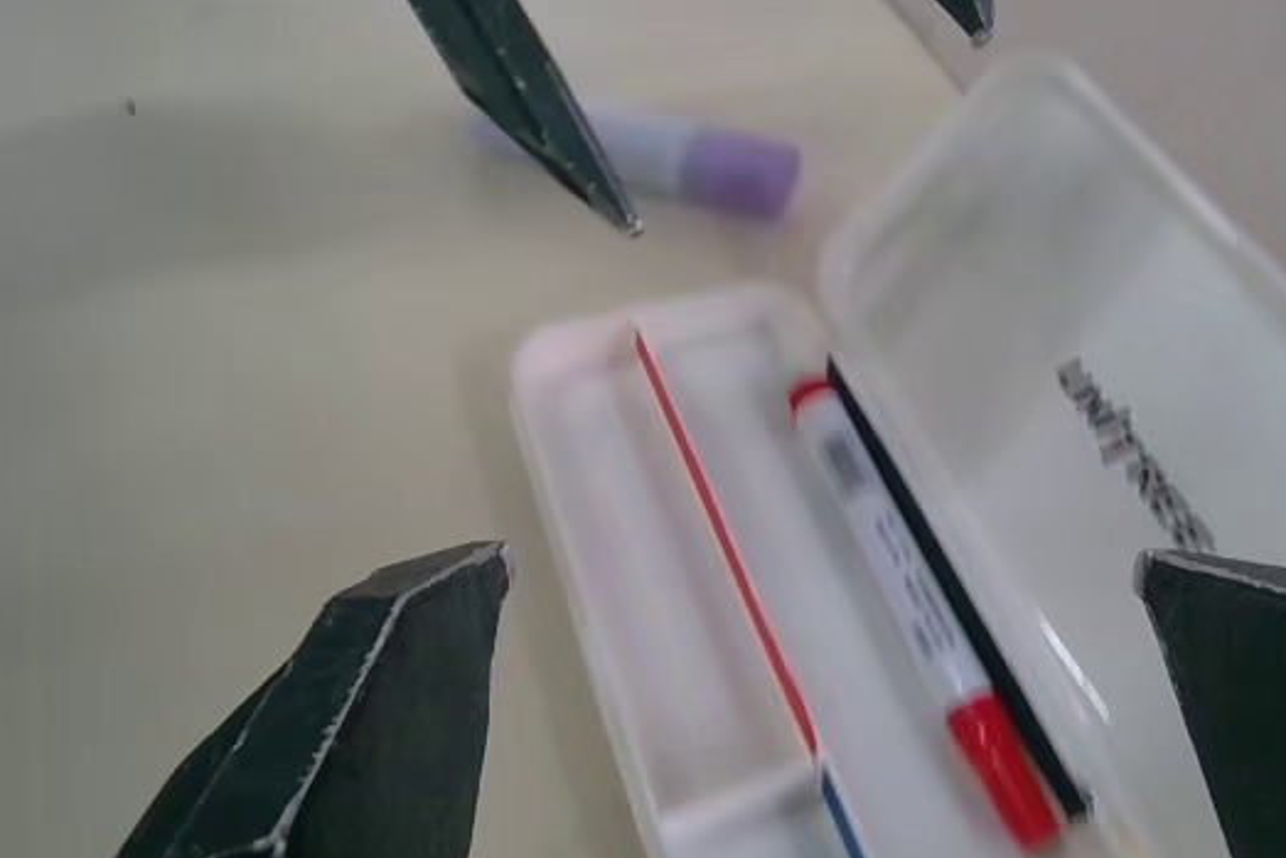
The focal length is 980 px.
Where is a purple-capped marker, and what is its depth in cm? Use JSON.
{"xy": [741, 173], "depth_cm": 31.8}
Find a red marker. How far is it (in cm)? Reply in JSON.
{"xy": [947, 665], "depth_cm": 22.5}
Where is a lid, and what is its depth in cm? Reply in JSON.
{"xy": [1041, 291], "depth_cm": 23.7}
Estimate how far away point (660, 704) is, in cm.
21.9
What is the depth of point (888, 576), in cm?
23.9
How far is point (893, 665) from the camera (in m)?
0.23
